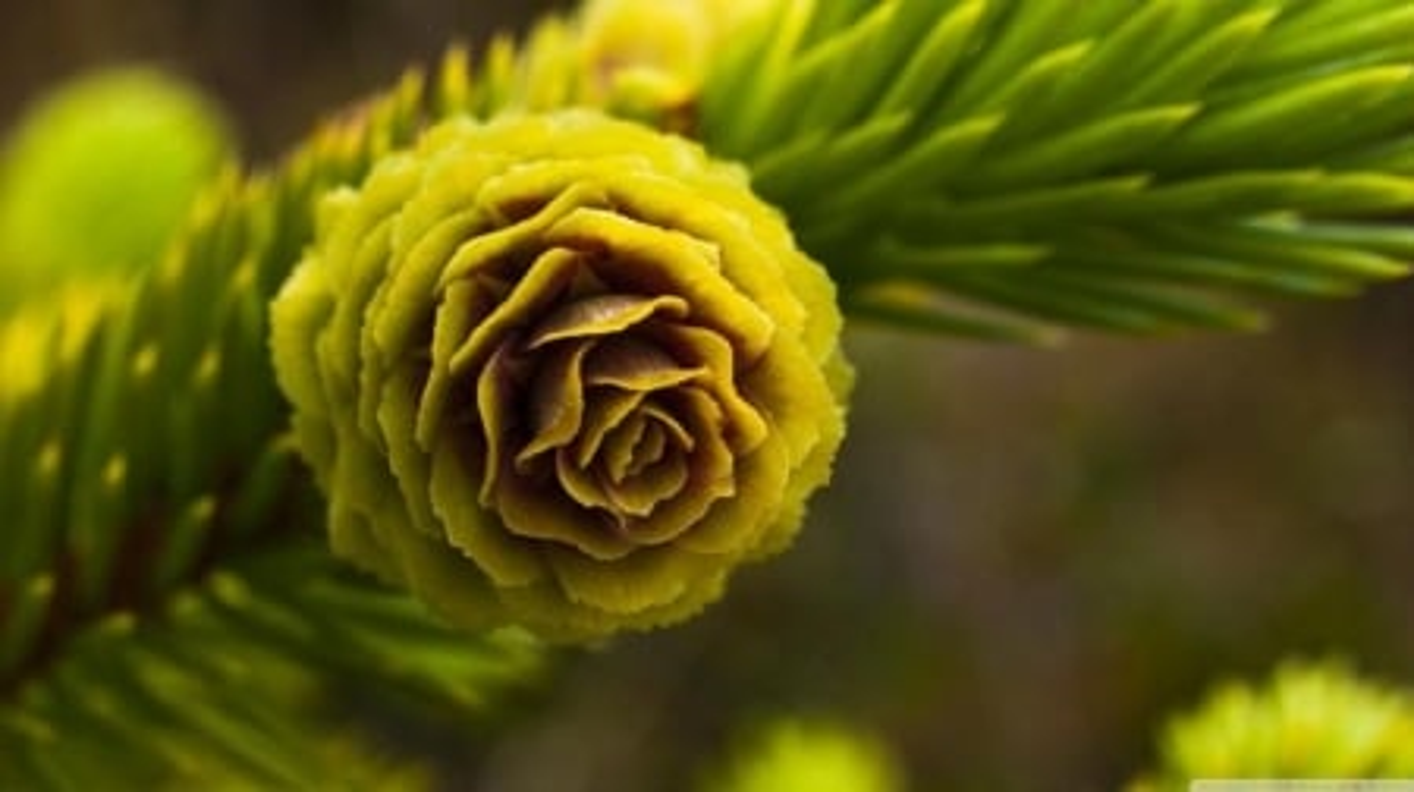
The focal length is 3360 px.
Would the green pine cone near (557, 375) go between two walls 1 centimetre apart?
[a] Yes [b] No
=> b
